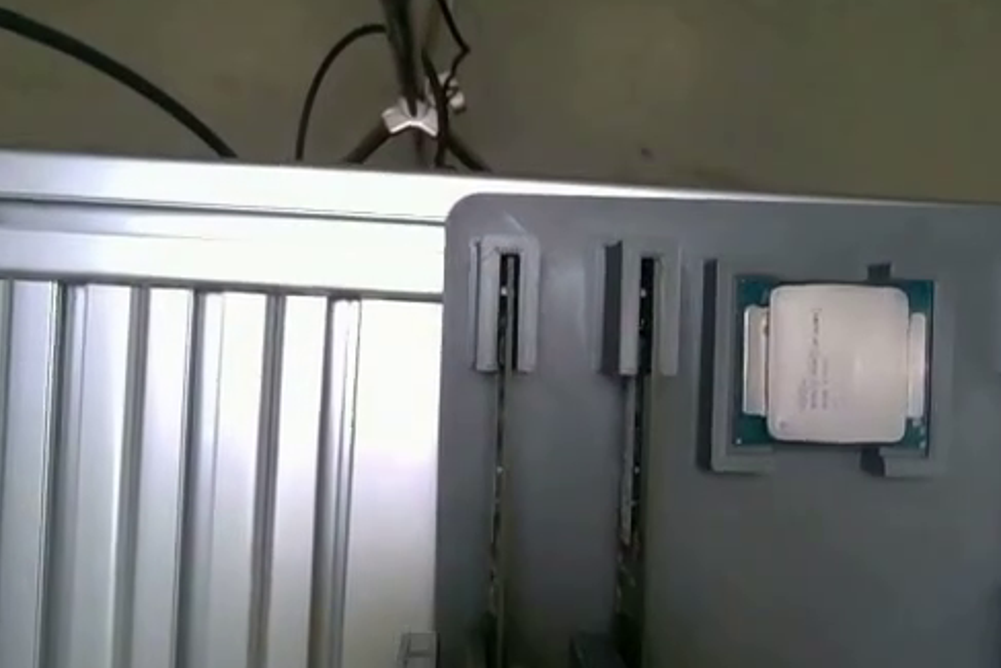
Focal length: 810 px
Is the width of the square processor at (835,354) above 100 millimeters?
No
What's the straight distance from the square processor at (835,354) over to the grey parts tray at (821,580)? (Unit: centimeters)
6.5
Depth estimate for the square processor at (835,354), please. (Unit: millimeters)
213
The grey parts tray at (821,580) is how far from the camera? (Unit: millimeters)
226
